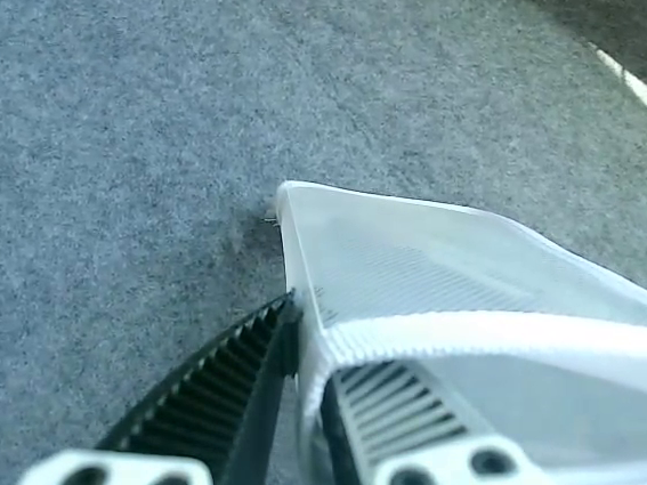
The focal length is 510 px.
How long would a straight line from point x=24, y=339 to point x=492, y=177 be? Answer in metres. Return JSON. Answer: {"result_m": 0.285}
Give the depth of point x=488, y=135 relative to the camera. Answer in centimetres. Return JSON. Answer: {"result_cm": 34.3}
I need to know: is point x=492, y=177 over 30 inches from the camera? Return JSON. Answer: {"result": false}
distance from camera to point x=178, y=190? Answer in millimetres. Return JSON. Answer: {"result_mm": 308}
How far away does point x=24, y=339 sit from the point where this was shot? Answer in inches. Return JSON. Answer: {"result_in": 10.5}
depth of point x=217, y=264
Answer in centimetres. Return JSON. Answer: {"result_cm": 29.2}
